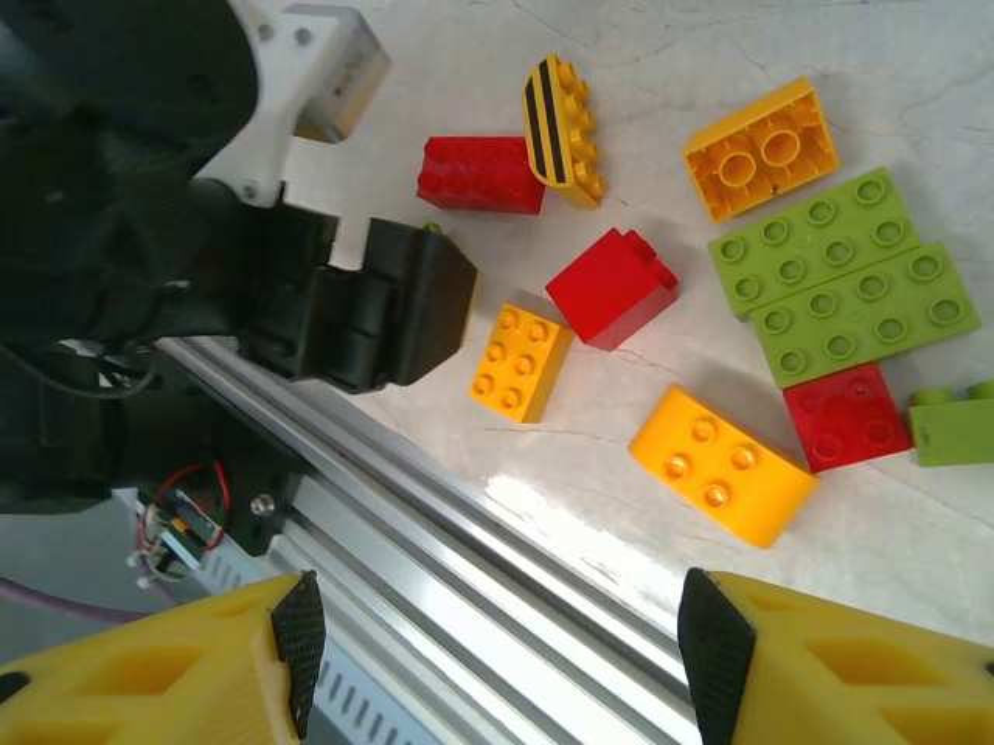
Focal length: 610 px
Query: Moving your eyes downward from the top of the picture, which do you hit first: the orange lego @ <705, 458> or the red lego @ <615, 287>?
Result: the red lego
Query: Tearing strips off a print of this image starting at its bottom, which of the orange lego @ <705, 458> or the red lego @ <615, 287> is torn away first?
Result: the orange lego
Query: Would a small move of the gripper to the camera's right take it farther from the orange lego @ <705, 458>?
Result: no
